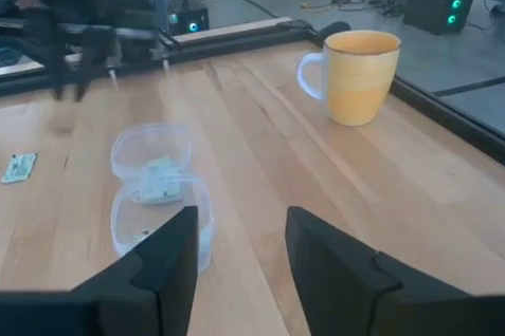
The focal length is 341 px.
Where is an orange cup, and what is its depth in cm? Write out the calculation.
Location: (360, 76)
Edge pixels: (328, 108), (367, 30)
Size in the image = sqrt((367 - 328)^2 + (108 - 30)^2) = 87 px
True size: about 10.9 cm
Distance from the camera = focal length * true size / size in the image = 341 * 10.9 / 87 = 42.7 cm
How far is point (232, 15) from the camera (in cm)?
409.8
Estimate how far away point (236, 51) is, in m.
0.75
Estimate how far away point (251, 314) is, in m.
0.27
